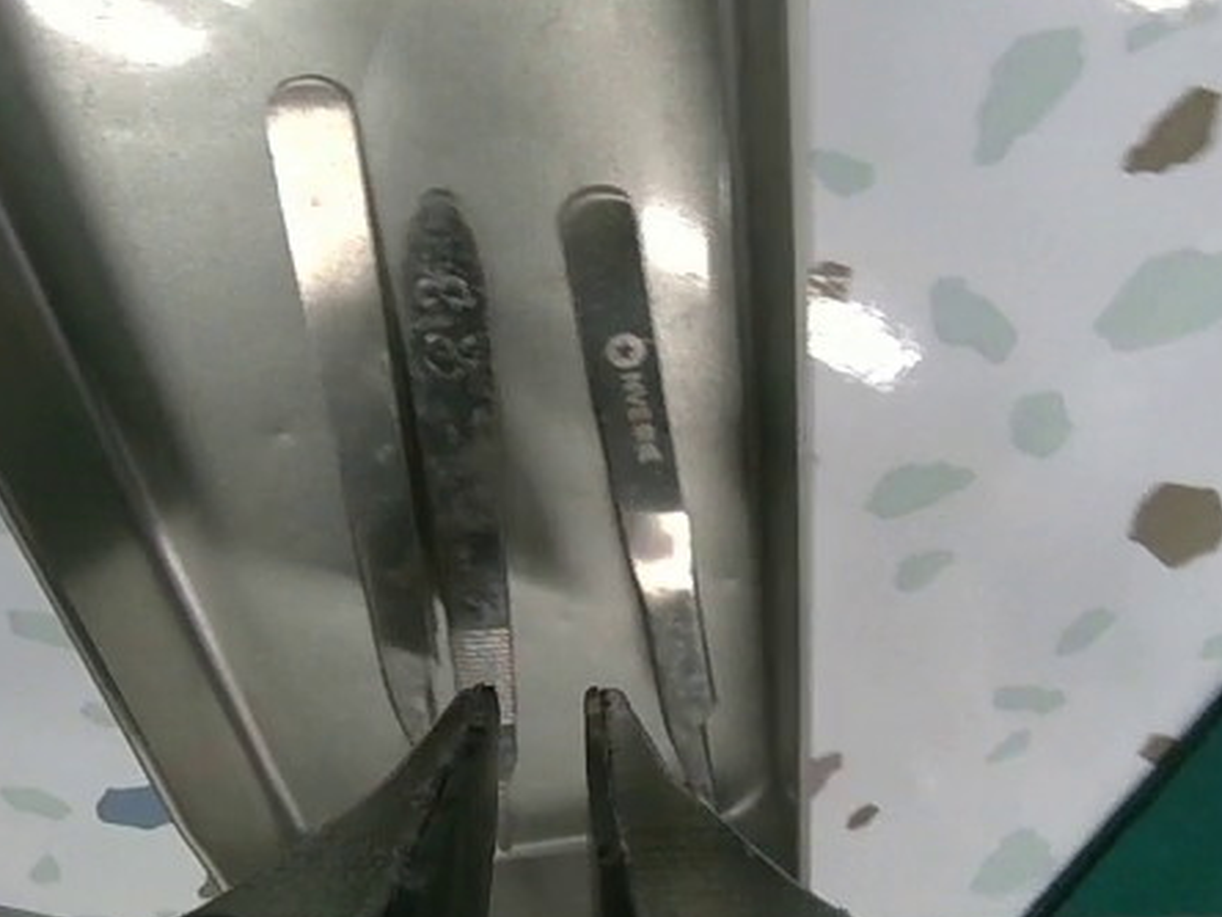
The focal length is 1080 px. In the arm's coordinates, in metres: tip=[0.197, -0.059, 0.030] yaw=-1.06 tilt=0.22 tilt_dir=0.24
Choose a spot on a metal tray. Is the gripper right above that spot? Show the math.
Metal tray: pixel (26, 53)
Going straight down, the gripper lands at: (541, 606)
Offset right in the picture ≈ -0.053 m
Offset up in the picture ≈ 0.080 m
Picture right, in the arm's axes = (cos(yaw), sin(yaw)) = (cos(-1.06), sin(-1.06)) = (0.489, -0.872)
Picture up, in the arm's axes = (-sin(yaw), cos(yaw)) = (0.872, 0.489)
Move = offset right * picture right + offset up * picture up = -0.053 * (0.489, -0.872) + 0.080 * (0.872, 0.489) = (0.044, 0.085) m
Goal = tip + move = (0.197, -0.059) + (0.044, 0.085) = (0.241, 0.026) m
Distance to move = sqrt(0.044^2 + 0.085^2) = 0.096 m
Lined up (within 0.02 m)? 0.096 >= 0.02, so no
